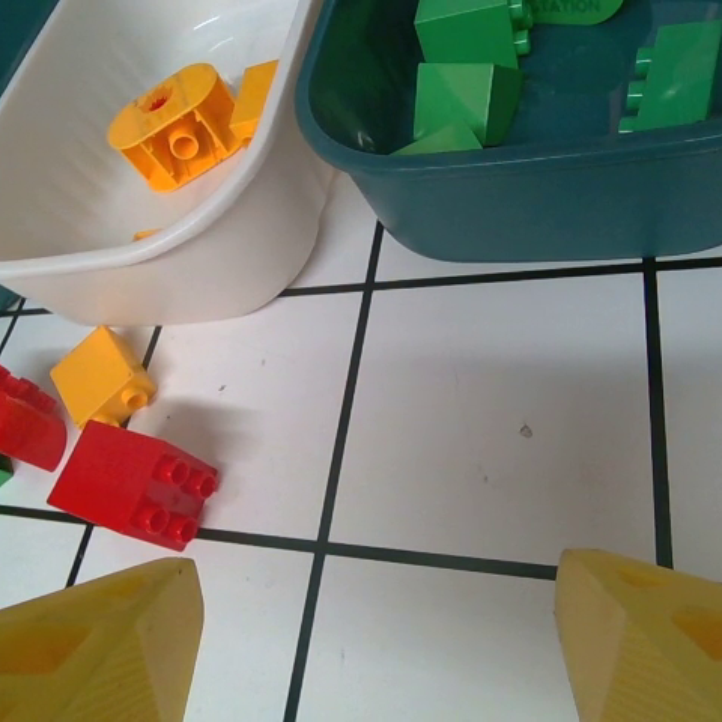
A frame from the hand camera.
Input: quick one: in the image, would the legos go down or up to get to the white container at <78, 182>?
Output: up
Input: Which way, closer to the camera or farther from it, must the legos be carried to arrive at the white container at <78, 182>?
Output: farther
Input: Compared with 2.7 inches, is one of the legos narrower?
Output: Yes.
